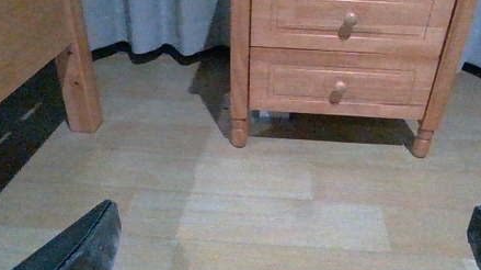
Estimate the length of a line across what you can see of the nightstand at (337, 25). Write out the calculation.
True size ≈ 43.9 cm
Endpoints: (231, 21), (468, 31)
Apparent size = √((468 - 231)² + (31 - 21)²) = 237 px
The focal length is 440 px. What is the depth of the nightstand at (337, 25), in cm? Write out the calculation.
Depth = focal length · true size / apparent size = 440 · 43.9 / 237 = 81.5 cm
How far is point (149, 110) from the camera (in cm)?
113.0
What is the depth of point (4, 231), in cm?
75.0
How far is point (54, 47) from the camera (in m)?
0.800
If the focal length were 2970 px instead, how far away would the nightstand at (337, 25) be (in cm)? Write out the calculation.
Depth = focal length · true size / apparent size = 2970 · 43.9 / 237 = 550.1 cm
